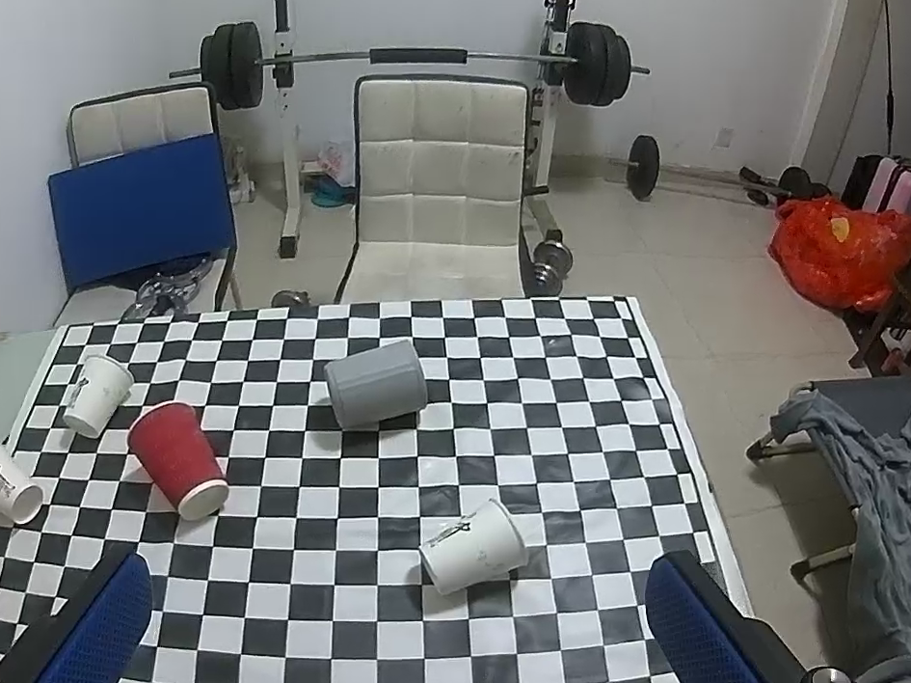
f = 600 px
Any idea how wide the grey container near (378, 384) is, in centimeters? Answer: Approximately 10.8 centimeters.
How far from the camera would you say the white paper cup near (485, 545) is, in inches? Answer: Looks like 21.3 inches.
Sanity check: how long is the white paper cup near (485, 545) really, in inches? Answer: 3.7 inches end to end.
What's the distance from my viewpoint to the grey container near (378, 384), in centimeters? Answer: Roughly 66.4 centimeters from the viewpoint.
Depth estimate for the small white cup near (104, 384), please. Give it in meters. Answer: Roughly 0.685 meters.
